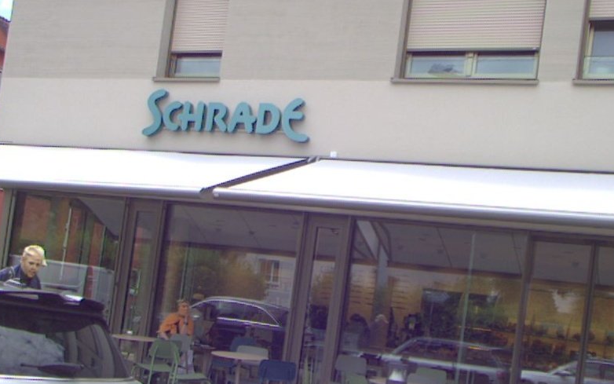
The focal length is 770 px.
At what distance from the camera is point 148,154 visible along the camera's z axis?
37.1 ft

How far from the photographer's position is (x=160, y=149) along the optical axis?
12.1m

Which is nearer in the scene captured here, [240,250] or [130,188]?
[130,188]

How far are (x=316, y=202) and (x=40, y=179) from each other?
363 centimetres

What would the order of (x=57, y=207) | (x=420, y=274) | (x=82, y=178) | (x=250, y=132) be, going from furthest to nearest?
(x=420, y=274)
(x=57, y=207)
(x=250, y=132)
(x=82, y=178)

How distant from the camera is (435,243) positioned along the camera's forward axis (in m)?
12.7

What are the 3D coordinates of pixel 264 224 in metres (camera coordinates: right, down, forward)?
(-0.76, 0.59, 13.94)

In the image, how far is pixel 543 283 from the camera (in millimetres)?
13226

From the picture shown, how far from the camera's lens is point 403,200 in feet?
24.7

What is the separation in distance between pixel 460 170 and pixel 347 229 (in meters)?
1.85

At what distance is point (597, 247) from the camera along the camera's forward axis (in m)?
9.79

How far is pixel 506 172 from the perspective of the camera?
9647mm

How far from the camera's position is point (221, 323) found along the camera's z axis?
11777mm

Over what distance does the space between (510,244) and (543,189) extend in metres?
3.25

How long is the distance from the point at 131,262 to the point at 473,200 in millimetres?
6228

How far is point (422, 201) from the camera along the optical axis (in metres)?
7.61

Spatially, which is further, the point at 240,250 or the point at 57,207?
the point at 240,250

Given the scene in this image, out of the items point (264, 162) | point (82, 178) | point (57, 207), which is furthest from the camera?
point (57, 207)

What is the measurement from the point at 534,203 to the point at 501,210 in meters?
0.84

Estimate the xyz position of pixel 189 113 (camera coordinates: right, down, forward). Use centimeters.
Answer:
(-176, -111, 1184)

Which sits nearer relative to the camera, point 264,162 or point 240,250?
point 264,162

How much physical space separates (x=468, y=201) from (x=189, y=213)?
948 cm

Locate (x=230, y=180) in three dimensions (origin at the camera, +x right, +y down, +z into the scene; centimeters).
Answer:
(-88, -12, 902)
